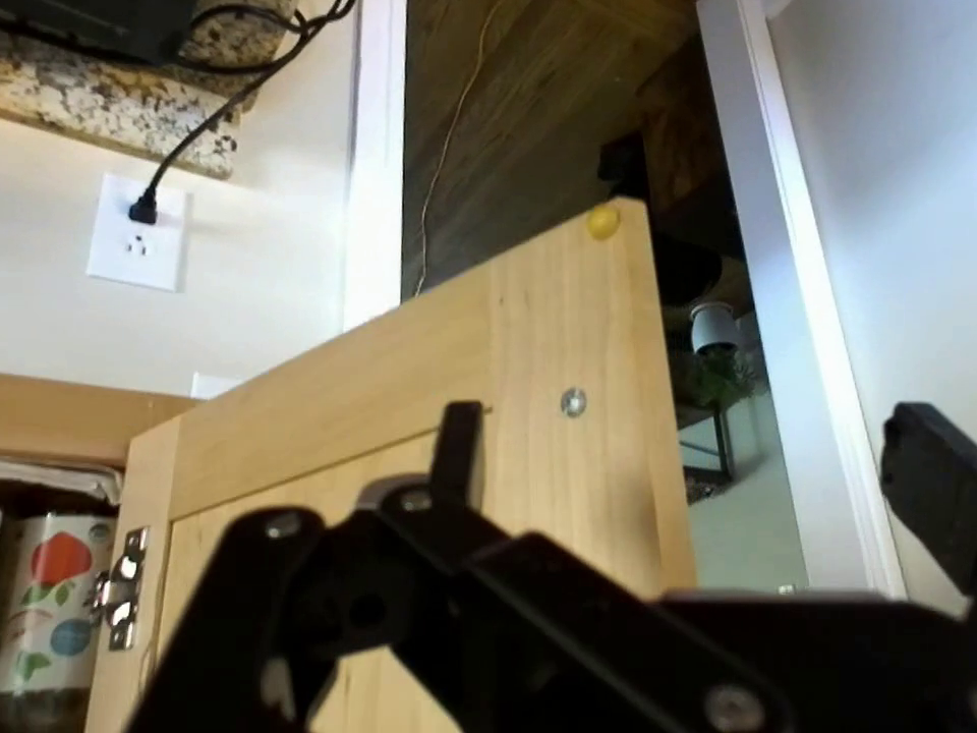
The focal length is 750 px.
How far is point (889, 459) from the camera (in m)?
0.16
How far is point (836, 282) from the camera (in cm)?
161.7
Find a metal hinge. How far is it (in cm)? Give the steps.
Location: (118, 586)
Edge pixels: (109, 648), (124, 545)
Span in pixels = √((124 − 109)² + (648 − 545)²) = 104 px
Physical span ≈ 4.9 cm
Depth = focal length × physical span ÷ span in pixels = 750 × 4.9 ÷ 104 = 35.3 cm
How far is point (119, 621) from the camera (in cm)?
36.1
